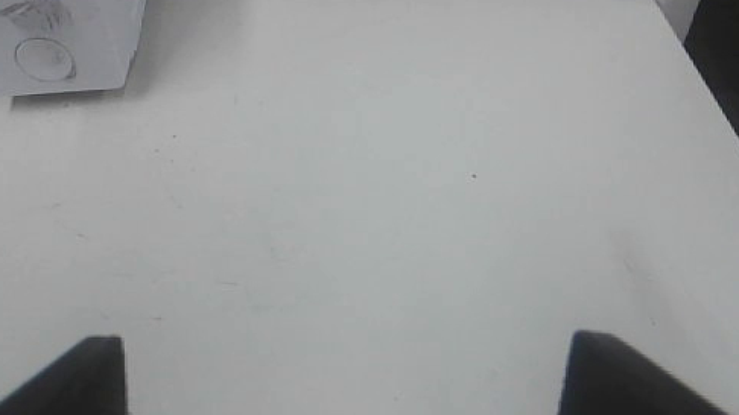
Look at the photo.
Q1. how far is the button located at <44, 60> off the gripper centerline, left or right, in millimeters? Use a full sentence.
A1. Seen from the wrist camera, the button located at <44, 60> is offset from the fingertips by 187 mm left.

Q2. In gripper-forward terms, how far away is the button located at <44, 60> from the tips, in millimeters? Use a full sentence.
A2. The along-axis distance from the fingertips to the button located at <44, 60> works out to 403 mm.

